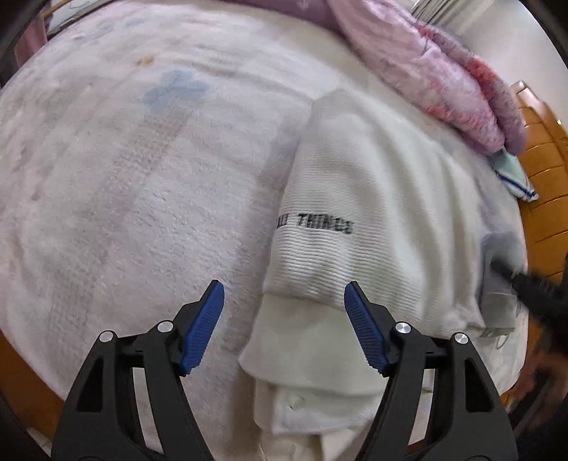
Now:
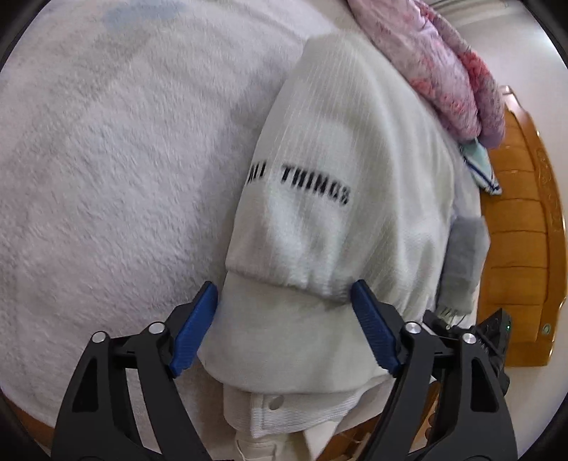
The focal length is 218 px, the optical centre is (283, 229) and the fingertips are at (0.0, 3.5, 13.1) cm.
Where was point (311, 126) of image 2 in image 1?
[315, 179]
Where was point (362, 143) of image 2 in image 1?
[360, 184]
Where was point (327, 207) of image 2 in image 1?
[333, 238]
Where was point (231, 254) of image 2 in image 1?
[265, 281]
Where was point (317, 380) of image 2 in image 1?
[333, 379]
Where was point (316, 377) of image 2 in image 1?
[333, 376]
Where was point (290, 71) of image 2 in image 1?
[303, 133]
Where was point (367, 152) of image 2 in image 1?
[364, 190]
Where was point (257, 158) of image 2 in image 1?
[282, 212]
